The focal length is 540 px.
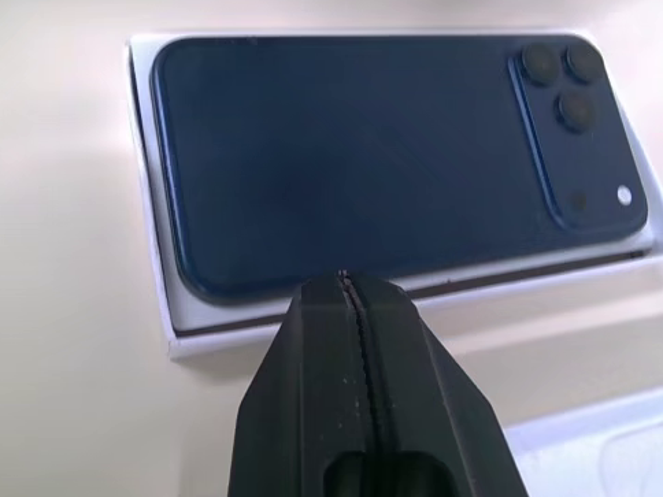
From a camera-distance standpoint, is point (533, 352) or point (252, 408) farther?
point (533, 352)

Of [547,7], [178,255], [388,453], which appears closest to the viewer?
[388,453]

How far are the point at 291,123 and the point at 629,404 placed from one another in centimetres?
12.9

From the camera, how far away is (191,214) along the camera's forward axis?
12.4 centimetres

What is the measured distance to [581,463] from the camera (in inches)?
6.15

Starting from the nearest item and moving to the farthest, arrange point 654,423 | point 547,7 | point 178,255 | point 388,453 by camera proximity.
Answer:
point 388,453
point 178,255
point 654,423
point 547,7

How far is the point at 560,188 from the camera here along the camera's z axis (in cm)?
16.6

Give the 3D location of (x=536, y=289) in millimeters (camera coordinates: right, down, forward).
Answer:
(64, 13, 173)

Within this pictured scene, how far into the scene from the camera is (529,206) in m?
0.159

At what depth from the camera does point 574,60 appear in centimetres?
17.9

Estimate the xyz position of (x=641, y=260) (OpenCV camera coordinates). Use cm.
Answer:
(10.2, 0.4, 18.4)

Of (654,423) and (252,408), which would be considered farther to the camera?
(654,423)

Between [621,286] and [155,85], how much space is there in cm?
15.8

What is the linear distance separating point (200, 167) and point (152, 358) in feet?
0.171

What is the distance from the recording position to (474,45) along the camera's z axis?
0.169 metres

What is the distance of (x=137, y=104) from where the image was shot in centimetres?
13.7

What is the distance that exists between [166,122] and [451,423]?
0.325 ft

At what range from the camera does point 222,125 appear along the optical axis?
0.134 meters

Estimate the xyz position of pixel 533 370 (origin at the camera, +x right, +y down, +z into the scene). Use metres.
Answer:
(0.060, 0.036, 0.165)

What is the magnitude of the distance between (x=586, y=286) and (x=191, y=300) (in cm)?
12.9

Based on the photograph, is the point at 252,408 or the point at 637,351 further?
the point at 637,351

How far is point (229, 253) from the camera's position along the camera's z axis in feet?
0.407

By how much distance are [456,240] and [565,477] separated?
0.074 m
